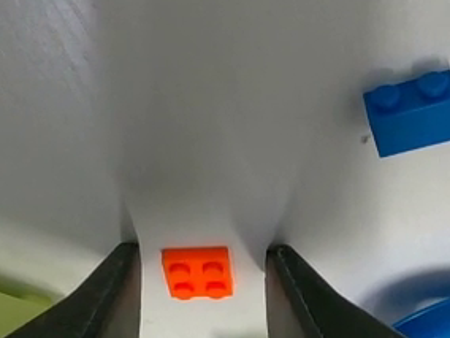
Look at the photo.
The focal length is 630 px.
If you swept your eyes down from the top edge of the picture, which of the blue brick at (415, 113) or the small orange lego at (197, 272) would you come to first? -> The blue brick.
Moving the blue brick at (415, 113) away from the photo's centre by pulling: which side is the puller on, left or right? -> Right.
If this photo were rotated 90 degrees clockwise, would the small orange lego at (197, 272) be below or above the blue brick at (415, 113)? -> Above.
